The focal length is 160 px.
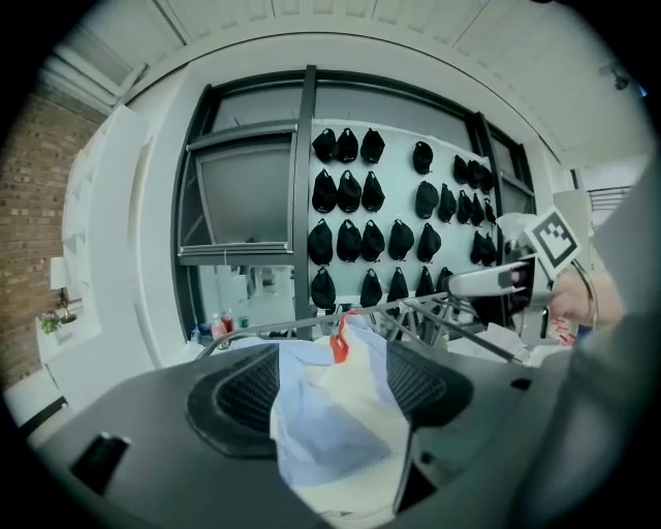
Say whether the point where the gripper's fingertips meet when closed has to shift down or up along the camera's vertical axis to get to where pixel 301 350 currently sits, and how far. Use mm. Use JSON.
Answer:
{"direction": "down", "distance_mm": 123}

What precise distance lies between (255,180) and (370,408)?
4.240 ft

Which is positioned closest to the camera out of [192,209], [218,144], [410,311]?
[410,311]

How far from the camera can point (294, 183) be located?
80.2 cm

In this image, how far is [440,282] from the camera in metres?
1.010

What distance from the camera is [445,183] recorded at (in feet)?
3.168

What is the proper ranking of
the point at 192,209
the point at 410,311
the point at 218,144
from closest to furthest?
the point at 410,311
the point at 218,144
the point at 192,209

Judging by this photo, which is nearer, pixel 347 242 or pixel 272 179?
pixel 347 242

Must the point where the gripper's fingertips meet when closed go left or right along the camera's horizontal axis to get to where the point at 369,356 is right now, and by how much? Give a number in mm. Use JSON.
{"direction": "right", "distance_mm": 66}

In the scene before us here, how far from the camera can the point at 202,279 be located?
107.6 cm

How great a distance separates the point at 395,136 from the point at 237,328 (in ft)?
6.340

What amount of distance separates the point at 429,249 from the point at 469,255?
0.509 meters

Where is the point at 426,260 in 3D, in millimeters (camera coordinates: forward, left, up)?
(999, -650, 35)

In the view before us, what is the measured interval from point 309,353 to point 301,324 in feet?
0.727

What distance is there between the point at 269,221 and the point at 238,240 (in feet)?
1.094

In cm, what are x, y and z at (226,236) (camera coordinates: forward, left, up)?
(113.1, 88.2, 24.7)

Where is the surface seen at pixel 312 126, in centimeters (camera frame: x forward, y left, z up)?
(86.0, 14.5, 96.5)

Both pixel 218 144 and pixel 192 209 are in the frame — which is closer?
pixel 218 144

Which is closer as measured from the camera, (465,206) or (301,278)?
(301,278)

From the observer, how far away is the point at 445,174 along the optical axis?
37.72 inches

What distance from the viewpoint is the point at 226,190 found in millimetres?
979

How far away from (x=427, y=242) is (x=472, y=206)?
1.829 ft

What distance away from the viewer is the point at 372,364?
0.272 meters

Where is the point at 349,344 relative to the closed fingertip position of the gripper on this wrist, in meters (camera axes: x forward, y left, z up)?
(0.216, -0.028, -0.123)

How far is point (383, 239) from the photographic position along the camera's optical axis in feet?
3.040

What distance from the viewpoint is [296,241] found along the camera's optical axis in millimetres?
833

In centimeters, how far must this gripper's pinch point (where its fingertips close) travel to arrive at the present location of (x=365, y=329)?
26.8
